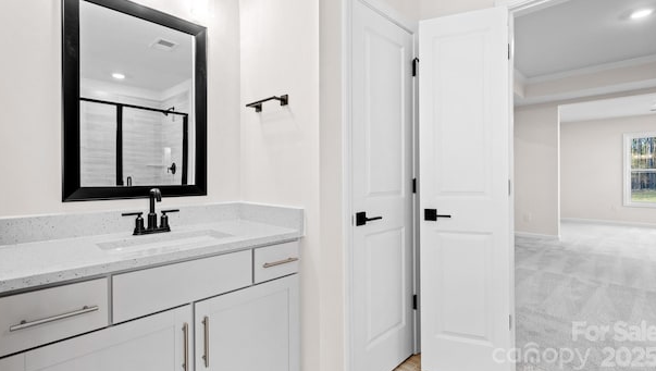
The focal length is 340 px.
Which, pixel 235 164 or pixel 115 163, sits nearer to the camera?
pixel 115 163

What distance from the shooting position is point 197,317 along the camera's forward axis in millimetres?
1379

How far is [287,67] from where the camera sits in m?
1.87

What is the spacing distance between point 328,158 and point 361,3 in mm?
886

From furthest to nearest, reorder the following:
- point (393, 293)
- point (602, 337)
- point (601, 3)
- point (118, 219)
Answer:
point (601, 3), point (602, 337), point (393, 293), point (118, 219)

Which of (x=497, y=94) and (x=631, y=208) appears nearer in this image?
(x=497, y=94)

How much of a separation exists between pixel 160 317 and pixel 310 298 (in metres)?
0.72

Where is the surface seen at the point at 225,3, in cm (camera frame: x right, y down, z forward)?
(-64, -114, 216)

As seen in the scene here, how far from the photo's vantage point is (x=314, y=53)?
1.72 metres

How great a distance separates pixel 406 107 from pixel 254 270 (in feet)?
4.65

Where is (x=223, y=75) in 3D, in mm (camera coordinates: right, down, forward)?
(-654, -690, 2163)

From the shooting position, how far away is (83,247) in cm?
142

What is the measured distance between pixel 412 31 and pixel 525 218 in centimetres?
573

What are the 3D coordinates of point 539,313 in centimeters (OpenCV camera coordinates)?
(186, 113, 294)

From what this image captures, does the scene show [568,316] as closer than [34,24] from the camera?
No

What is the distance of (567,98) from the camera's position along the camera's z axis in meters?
6.01

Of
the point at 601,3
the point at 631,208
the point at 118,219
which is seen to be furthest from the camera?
the point at 631,208

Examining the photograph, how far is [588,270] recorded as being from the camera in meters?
4.32

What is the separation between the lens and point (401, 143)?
220 cm

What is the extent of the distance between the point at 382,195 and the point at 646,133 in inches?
361

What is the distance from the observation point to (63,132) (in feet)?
5.22

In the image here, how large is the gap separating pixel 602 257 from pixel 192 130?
5.95 metres

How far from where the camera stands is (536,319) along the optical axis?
2834mm
